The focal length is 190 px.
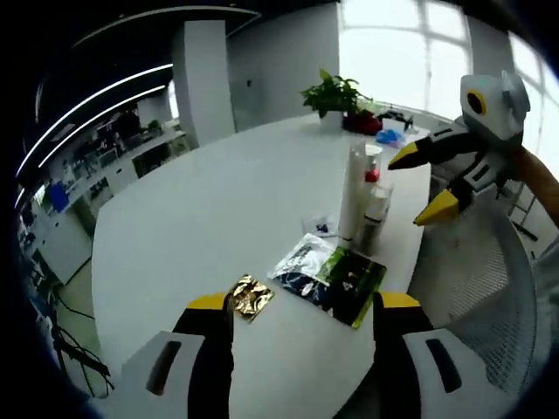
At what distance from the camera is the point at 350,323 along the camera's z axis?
210 mm

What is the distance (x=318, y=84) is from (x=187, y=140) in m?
2.120

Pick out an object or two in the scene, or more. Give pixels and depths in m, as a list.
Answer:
- potted plant (334,92): 0.883 m
- small gold foil packet (251,297): 0.252 m

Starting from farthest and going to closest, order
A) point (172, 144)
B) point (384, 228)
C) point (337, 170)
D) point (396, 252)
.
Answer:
point (172, 144)
point (337, 170)
point (384, 228)
point (396, 252)

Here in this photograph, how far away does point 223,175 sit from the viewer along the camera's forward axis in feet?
1.963

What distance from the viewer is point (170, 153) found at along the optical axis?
2.181 meters

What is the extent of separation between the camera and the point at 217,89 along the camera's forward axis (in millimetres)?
2102

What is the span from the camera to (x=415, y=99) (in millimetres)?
1509

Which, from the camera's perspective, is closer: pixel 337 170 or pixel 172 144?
pixel 337 170

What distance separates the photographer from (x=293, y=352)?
186 mm

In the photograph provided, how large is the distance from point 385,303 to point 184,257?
0.360 meters

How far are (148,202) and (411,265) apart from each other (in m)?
0.782

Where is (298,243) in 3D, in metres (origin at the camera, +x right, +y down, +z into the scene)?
(0.001, 0.052, 0.333)

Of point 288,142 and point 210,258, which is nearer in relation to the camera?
point 210,258

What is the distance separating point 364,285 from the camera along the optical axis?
0.254 meters

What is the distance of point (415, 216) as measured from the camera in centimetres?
37.1

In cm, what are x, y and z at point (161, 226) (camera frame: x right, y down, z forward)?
(-36.3, 3.0, 39.4)

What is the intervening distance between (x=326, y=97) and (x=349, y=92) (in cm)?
14.2
